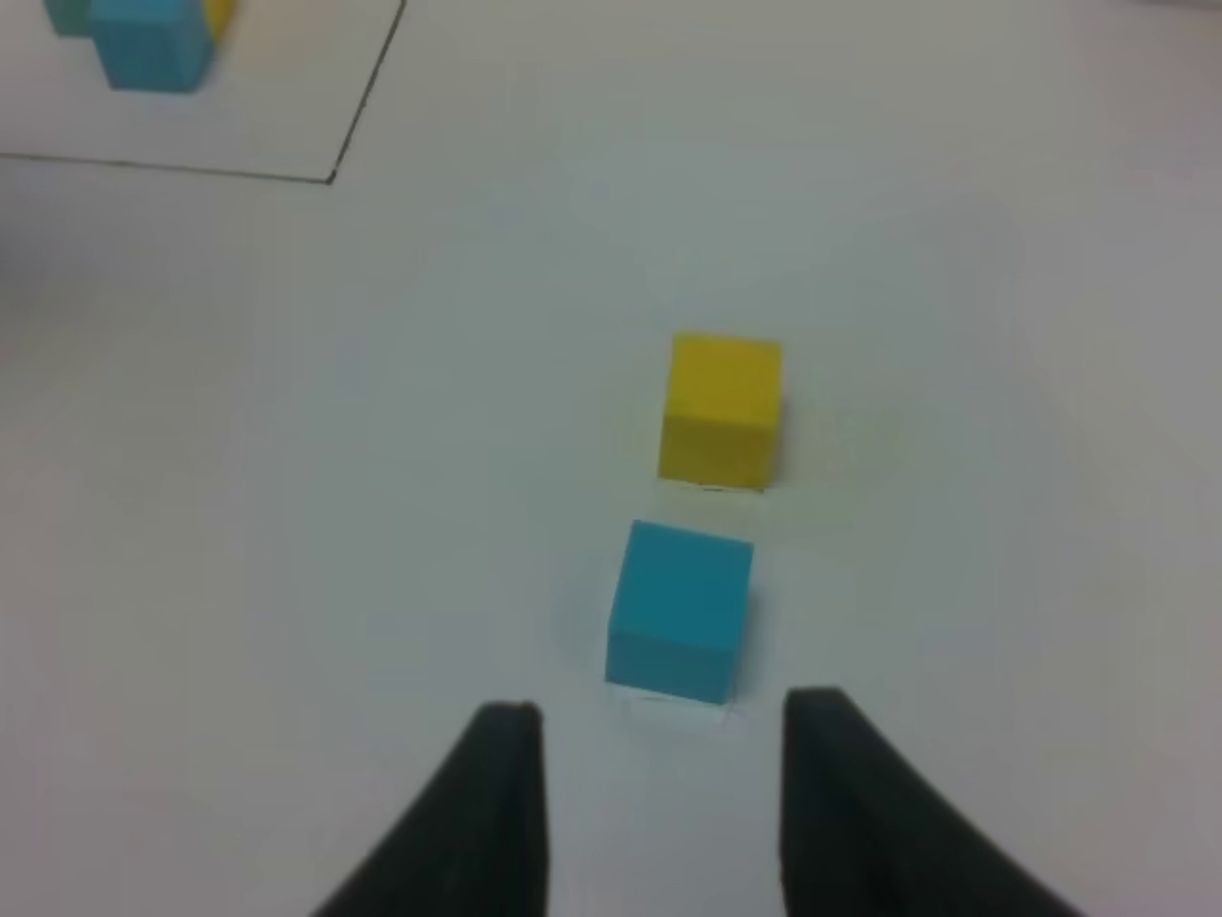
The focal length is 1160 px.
[request] Can the hand, opened 2.6 centimeters, get around the yellow block at (722,407)? True or false?
[reply] False.
[request] How much distance separates the camera from the sky-blue block at (678,606)? A rough figure will do. Reply in plain English.
[reply] Looks like 37 centimeters.
[request] what's the real distance the sky-blue block at (678,606) to the yellow block at (722,407)
A rough figure will do. Reply in plain English.
[reply] roughly 8 centimeters
